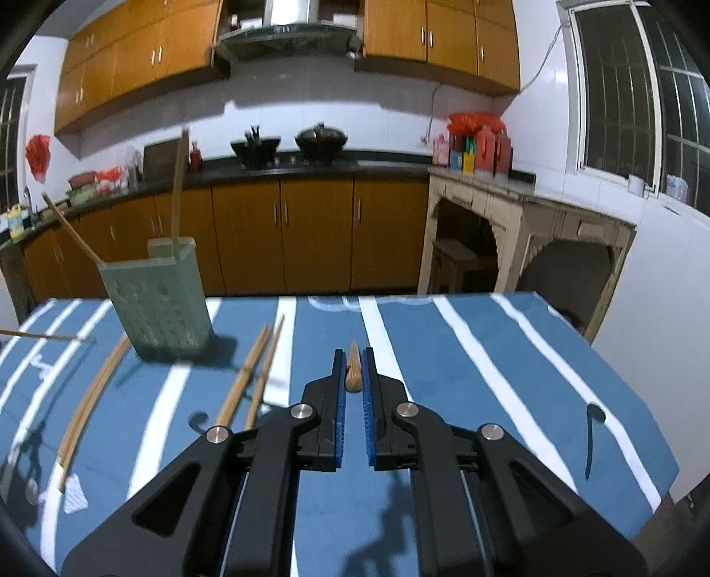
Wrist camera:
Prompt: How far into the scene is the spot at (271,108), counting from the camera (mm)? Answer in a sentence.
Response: The camera is separated from the spot at (271,108) by 1517 mm.

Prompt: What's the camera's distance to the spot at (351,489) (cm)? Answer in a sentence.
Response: From the lens, the spot at (351,489) is about 18.2 cm away.

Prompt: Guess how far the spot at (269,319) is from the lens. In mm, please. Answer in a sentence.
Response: The camera sees the spot at (269,319) at a depth of 395 mm.

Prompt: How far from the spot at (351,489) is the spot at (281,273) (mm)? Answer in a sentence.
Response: distance from the spot at (281,273) to the spot at (351,489) is roughly 1424 mm

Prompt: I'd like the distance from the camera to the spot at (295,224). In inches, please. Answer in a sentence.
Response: The spot at (295,224) has a depth from the camera of 54.7 in.

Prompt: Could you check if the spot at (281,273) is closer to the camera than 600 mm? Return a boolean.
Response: False

